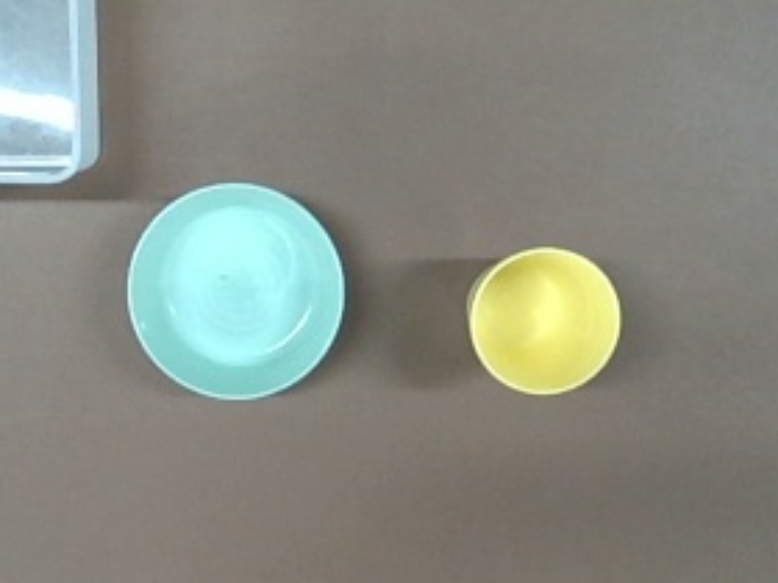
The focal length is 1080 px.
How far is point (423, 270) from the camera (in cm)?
63.4
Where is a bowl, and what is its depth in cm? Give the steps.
Location: (240, 287)
Edges: (126, 291), (345, 291)
Size in the image = 345 - 126 = 219 px
Real size ~ 12.4 cm
Depth = focal length * real size / size in the image = 1080 * 12.4 / 219 = 61.2 cm
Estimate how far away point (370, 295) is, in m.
0.636
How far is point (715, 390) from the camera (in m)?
0.642
